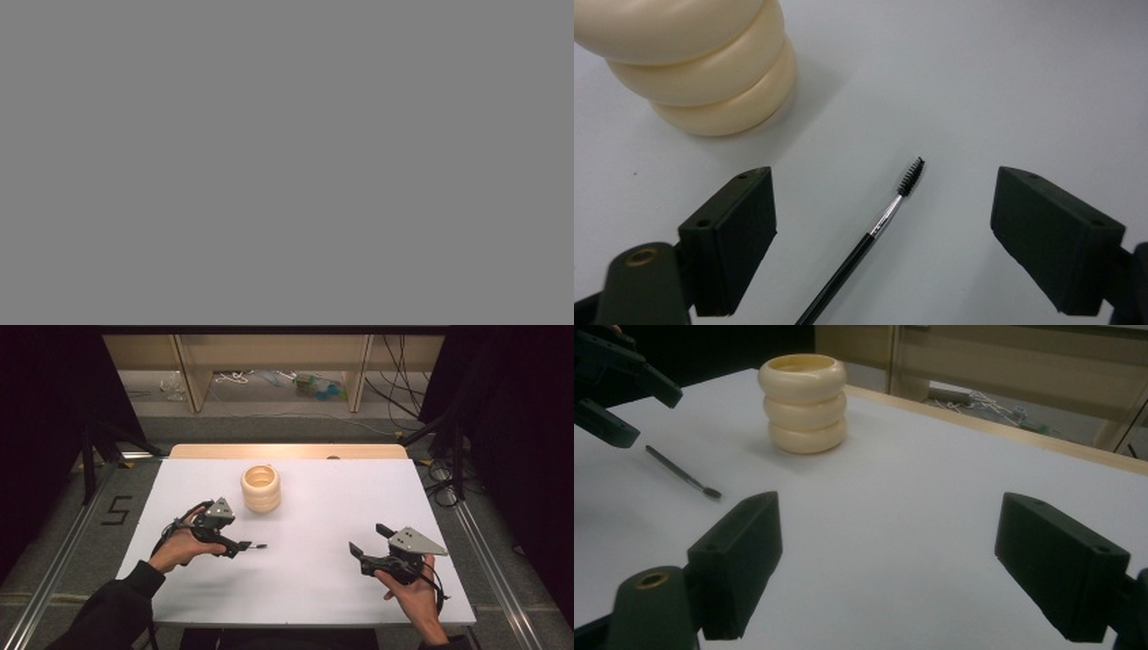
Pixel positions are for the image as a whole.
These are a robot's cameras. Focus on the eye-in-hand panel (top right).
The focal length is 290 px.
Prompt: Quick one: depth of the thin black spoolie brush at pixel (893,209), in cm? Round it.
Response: 17 cm.

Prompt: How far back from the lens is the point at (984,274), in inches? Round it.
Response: 6 in.

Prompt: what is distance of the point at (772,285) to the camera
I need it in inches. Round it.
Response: 6 in.

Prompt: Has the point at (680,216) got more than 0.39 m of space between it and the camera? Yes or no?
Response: No.

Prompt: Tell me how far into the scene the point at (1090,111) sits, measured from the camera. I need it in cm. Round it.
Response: 20 cm.

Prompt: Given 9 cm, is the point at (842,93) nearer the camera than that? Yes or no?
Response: No.

